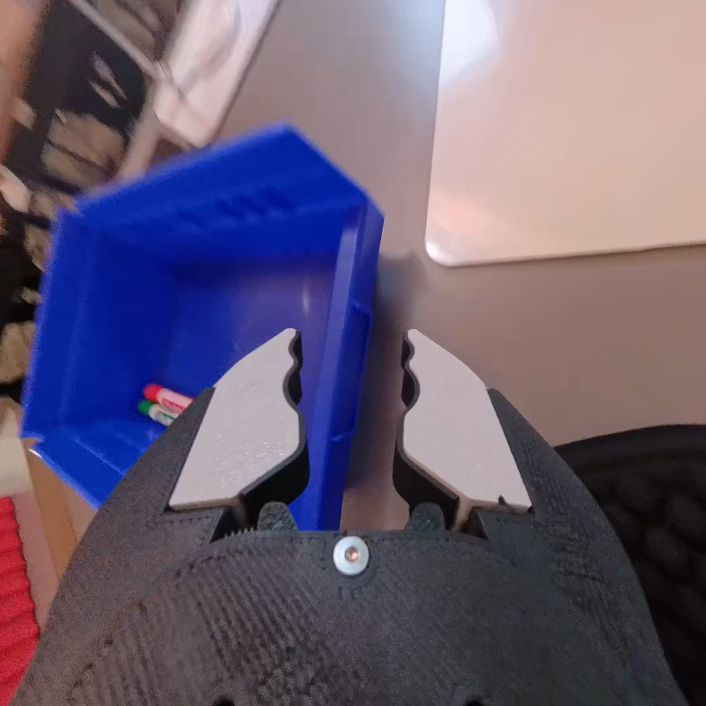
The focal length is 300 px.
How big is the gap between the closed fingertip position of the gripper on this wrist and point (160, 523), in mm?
103

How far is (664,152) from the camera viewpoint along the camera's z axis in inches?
5.60

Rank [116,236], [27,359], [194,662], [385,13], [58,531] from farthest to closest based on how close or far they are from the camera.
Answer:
[27,359] → [58,531] → [116,236] → [385,13] → [194,662]

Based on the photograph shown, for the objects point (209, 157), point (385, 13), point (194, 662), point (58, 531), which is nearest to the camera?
point (194, 662)

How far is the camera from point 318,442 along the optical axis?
16.5 centimetres

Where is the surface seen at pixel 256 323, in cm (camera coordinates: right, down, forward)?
(-8.8, -2.8, 27.2)

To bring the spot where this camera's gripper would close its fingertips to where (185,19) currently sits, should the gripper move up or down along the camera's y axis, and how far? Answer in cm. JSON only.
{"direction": "up", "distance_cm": 42.9}

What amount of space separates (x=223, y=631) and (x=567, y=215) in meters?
0.212

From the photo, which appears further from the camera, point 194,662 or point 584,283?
point 584,283

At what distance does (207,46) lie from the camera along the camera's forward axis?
0.341 metres

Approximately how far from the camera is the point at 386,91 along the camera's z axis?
0.743ft

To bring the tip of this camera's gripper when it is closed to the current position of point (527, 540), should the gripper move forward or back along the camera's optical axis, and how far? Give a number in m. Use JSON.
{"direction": "back", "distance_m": 0.088}

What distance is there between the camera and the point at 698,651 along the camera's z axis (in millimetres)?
112

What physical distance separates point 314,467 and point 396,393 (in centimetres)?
7.2

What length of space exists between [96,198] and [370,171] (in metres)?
0.211

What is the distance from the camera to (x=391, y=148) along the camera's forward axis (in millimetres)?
220

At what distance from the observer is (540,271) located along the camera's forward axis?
0.165 meters

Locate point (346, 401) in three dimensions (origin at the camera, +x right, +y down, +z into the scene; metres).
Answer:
(-0.004, 0.029, 0.177)

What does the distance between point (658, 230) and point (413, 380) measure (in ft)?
0.487

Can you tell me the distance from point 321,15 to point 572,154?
272 mm

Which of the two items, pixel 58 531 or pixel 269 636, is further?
pixel 58 531

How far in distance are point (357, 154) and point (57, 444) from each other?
0.343 metres

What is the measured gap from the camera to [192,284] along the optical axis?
0.327 m

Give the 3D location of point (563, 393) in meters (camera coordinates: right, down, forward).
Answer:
(0.110, 0.021, 0.154)

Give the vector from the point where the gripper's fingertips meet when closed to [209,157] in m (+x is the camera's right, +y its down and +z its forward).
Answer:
(-0.078, -0.098, 0.017)

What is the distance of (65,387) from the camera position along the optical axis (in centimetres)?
27.6

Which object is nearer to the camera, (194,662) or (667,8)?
(194,662)
